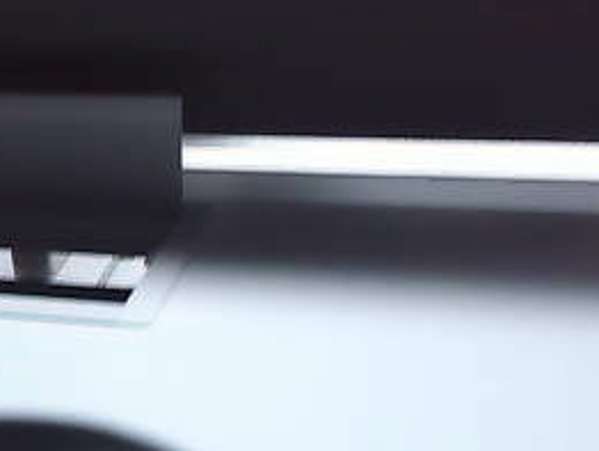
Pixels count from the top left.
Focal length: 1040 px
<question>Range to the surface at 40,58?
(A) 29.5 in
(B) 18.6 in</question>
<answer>B</answer>
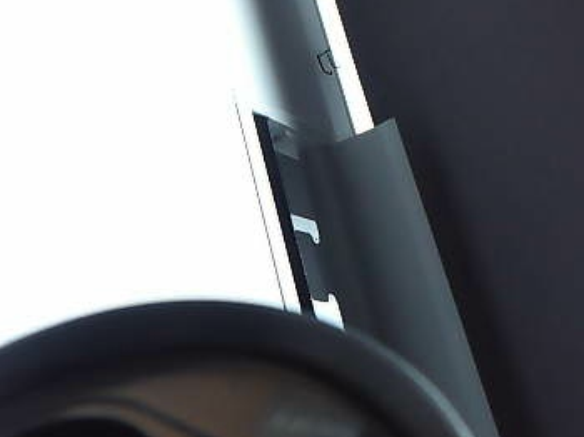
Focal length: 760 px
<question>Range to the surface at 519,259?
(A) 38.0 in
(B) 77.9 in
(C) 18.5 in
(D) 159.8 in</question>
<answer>C</answer>
